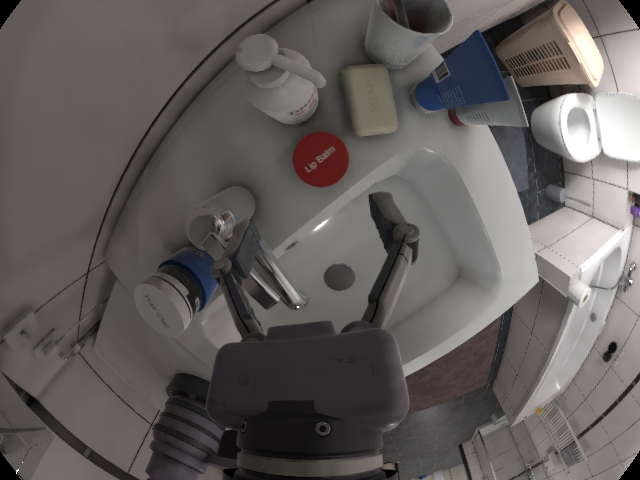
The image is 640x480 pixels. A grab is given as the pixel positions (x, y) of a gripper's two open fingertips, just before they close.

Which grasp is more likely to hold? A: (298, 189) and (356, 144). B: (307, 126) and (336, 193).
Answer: A

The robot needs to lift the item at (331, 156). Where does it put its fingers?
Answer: [[284, 165], [359, 154]]

